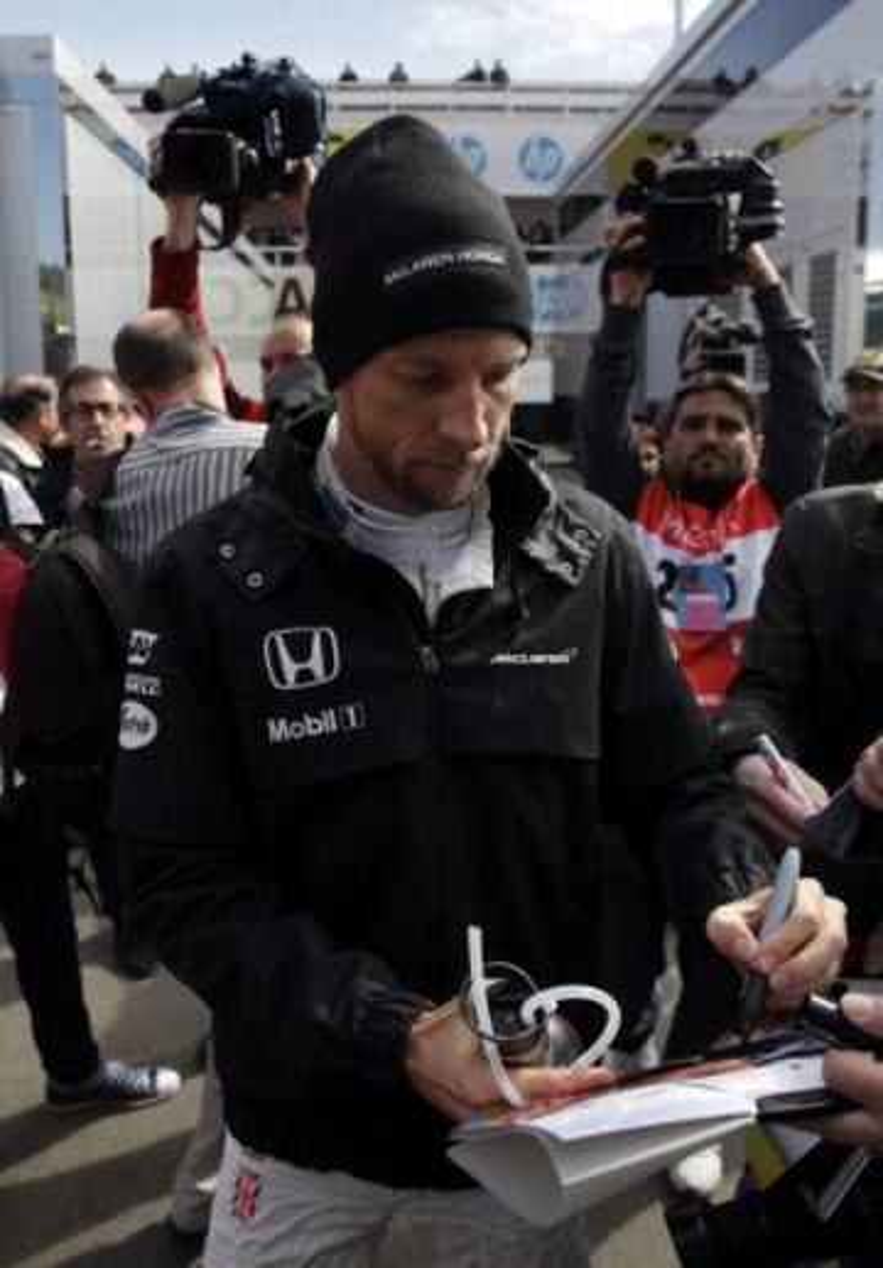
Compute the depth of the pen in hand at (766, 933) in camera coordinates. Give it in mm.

Looking through the camera, the pen in hand at (766, 933) is about 1314 mm away.

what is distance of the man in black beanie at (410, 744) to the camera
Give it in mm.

Measured from the camera, the man in black beanie at (410, 744) is 1411 mm away.

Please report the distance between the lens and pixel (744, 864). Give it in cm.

Along the camera's viewing axis, pixel (744, 864) is 144.5 cm out.

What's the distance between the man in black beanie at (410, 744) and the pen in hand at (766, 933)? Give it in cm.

The straight-line distance between the man in black beanie at (410, 744) and the pen in hand at (766, 933) is 29.9 cm.

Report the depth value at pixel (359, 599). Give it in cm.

The distance between the lens and pixel (359, 599) is 142.7 cm.

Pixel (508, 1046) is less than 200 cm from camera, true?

Yes.

